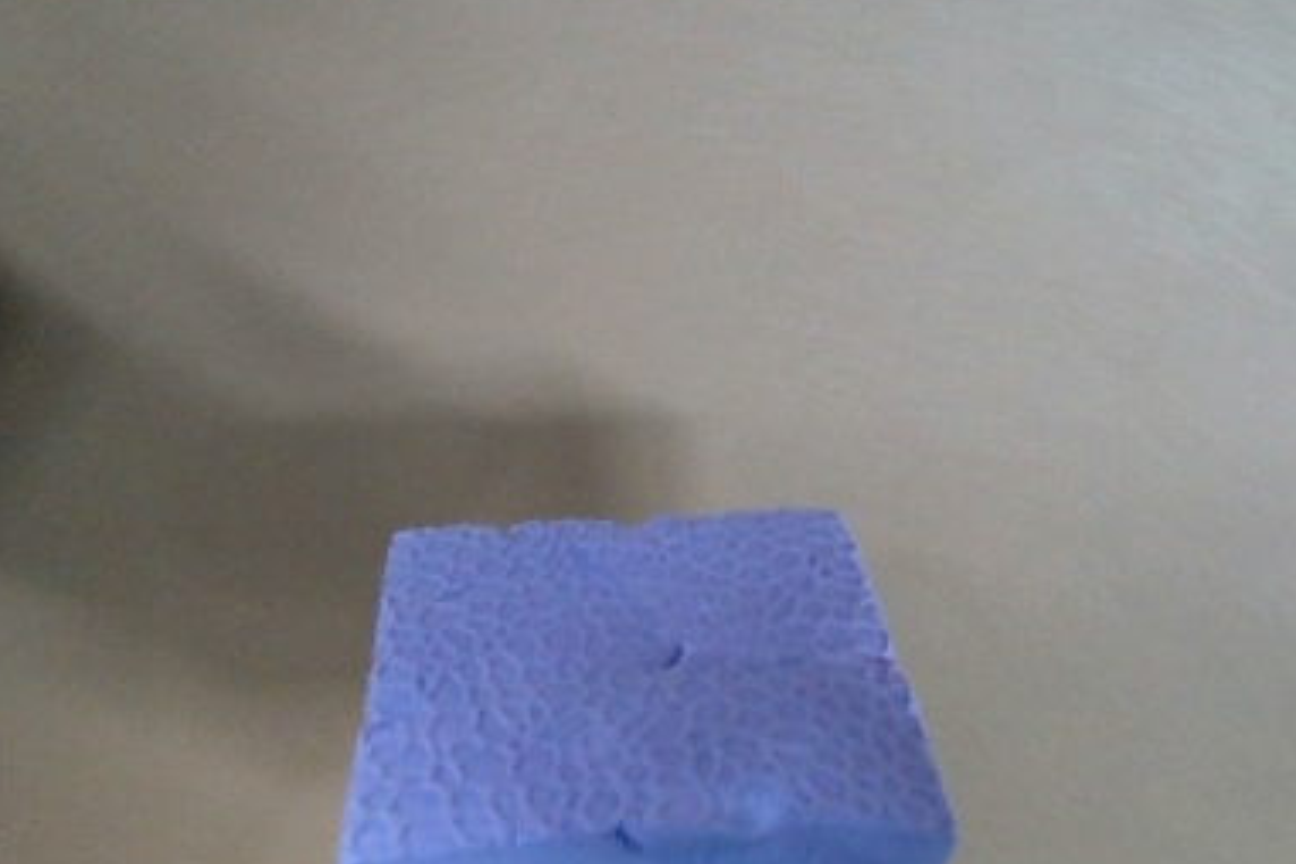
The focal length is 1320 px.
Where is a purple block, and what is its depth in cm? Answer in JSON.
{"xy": [644, 807], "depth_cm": 11.8}
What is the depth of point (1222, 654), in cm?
24.2
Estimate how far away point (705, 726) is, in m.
0.129
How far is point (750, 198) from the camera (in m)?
0.209
